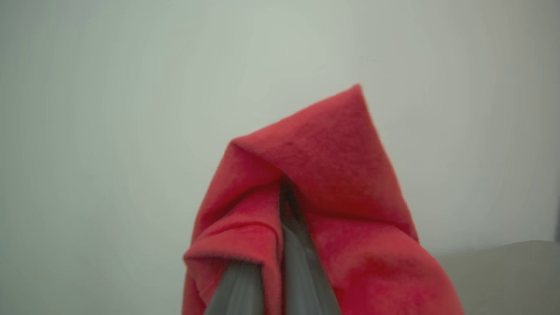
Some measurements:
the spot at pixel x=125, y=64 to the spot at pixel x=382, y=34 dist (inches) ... 30.1
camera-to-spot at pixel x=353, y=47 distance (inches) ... 25.5
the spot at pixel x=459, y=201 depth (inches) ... 29.2
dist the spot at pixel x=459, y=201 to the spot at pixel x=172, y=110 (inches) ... 39.6
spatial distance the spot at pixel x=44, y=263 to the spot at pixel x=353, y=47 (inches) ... 44.6
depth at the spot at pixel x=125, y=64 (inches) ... 22.5
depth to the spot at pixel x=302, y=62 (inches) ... 24.9
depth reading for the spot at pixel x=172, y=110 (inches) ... 23.7
